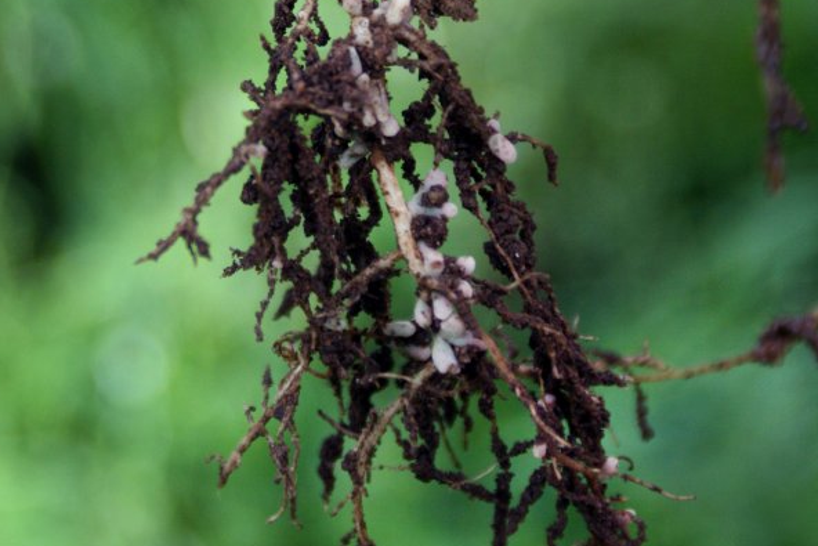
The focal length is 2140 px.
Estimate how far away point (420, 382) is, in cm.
25.7
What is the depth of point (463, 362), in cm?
25.6
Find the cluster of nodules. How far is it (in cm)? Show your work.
Location: (433, 303)
Endpoints: (434, 169), (440, 373)
Apparent span = √((440 - 434)² + (373 - 169)²) = 204 px
True span ≈ 2.4 cm
Depth = focal length · true span / apparent span = 2140 · 2.4 / 204 = 25.2 cm
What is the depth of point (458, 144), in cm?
26.1
